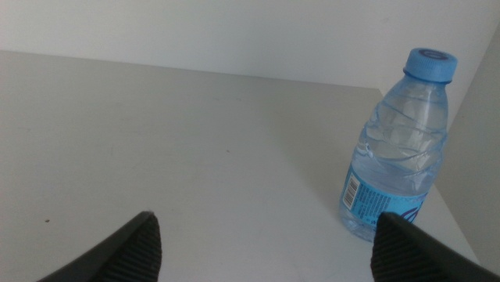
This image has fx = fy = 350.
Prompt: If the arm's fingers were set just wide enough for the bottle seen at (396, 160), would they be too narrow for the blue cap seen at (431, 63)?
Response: no

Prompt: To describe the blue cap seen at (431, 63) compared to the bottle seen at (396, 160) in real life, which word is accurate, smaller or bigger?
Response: smaller

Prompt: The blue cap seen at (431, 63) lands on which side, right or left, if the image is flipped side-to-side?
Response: left

